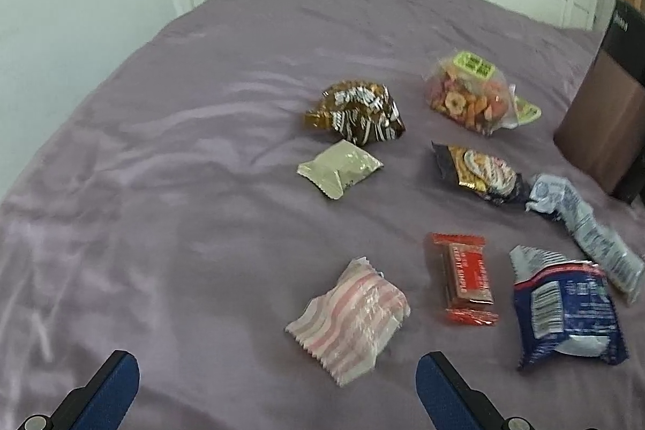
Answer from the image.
Q: Seen from the camera, does the pink-striped packet at pixel (347, 321) have to move closer or farther to get over to the brown foil bag at pixel (355, 110)?
A: Farther
Q: Toward which side of the frame must the brown foil bag at pixel (355, 110) be moved to get to the red bar? Say left or right.
A: Right
Q: Is the pale green packet at pixel (340, 167) sitting left or right of the red bar in the photo?
A: Left
Q: To get to the pink-striped packet at pixel (347, 321) in this view, which way must the red bar slide, left or right?
A: Left
Q: Is the pink-striped packet at pixel (347, 321) narrower than 2 cm or not?
A: No
Q: In image coordinates, must the brown foil bag at pixel (355, 110) move up or down to reach the red bar?
A: Down
Q: Would the pale green packet at pixel (340, 167) turn out narrow enough for fingers spreading to 1.9 cm?
A: No
